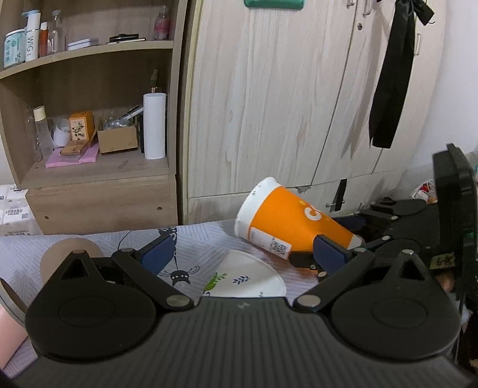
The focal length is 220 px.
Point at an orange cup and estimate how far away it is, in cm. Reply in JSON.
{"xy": [274, 218], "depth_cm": 23.0}
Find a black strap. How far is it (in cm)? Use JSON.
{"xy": [389, 98], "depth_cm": 45.6}
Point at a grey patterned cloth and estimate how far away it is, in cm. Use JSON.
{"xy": [201, 244], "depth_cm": 27.2}
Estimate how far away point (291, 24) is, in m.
0.376
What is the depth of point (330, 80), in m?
0.492
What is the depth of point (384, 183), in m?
0.960
